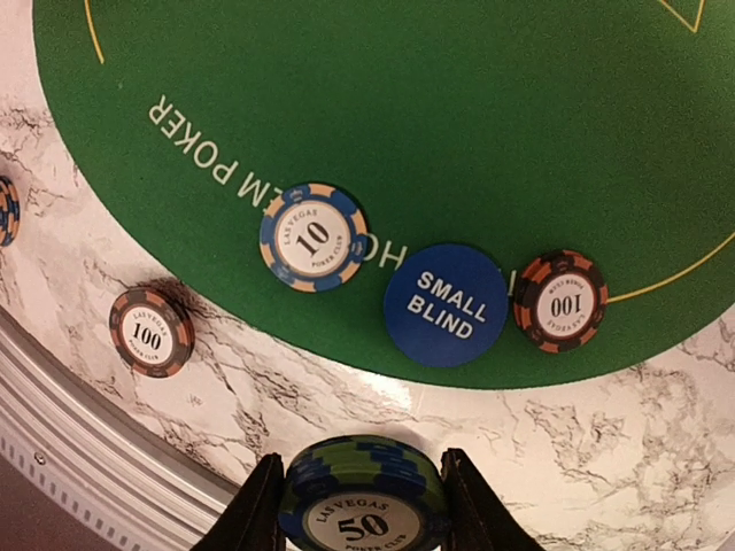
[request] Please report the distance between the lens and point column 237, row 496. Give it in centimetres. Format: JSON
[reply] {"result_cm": 7.1}
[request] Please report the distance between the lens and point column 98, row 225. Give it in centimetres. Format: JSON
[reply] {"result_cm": 15.0}
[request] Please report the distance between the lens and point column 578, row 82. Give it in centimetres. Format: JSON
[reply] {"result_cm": 12.8}
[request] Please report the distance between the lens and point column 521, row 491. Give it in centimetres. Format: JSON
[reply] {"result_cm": 17.5}
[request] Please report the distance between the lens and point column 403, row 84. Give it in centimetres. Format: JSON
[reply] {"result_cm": 13.2}
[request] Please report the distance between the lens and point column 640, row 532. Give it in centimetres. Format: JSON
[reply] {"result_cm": 18.6}
